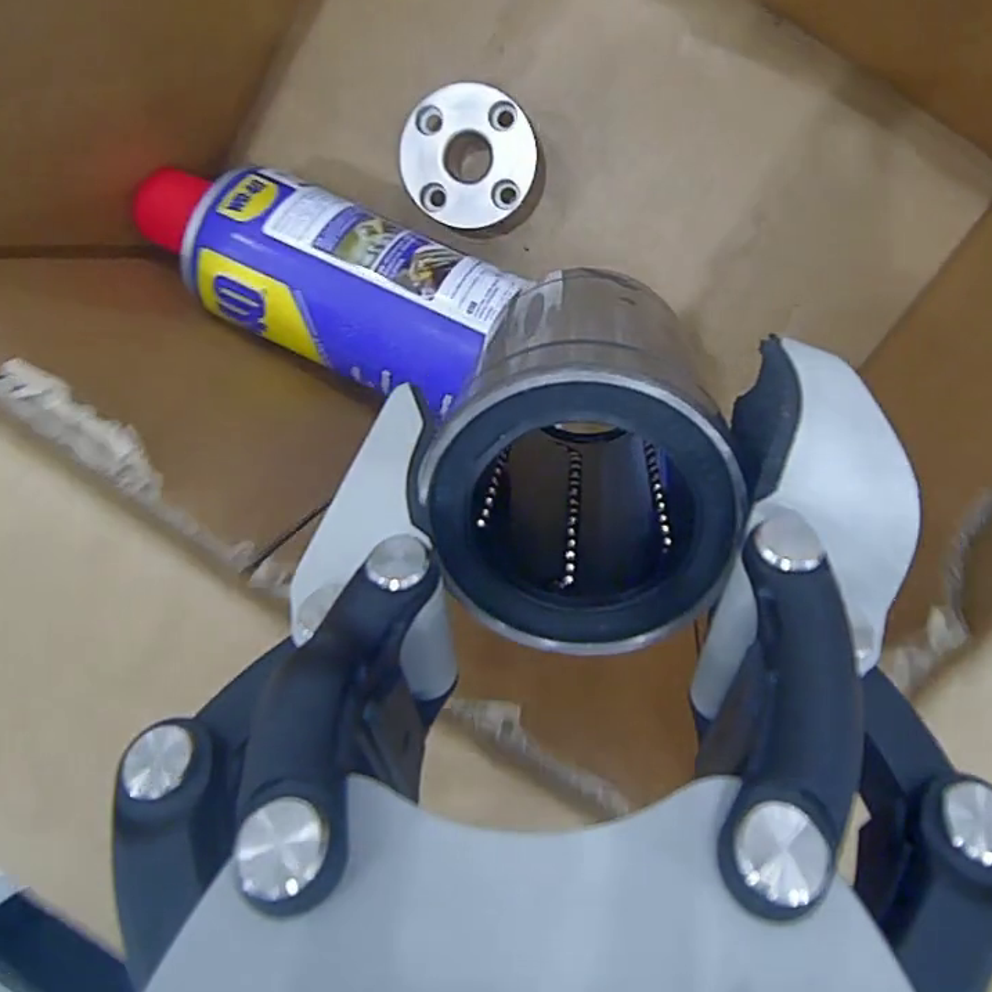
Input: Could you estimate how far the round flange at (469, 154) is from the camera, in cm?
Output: about 27.3 cm
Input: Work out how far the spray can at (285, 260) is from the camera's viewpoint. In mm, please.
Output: about 237 mm
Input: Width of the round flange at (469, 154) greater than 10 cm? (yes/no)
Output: no
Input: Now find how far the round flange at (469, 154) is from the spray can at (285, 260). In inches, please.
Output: about 3.5 in
